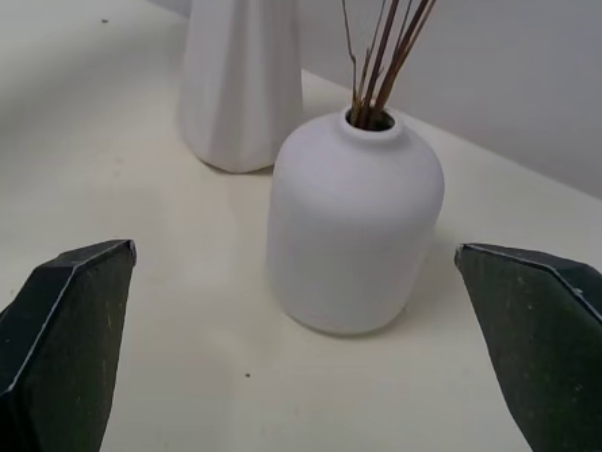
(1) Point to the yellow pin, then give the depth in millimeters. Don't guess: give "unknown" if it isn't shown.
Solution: unknown
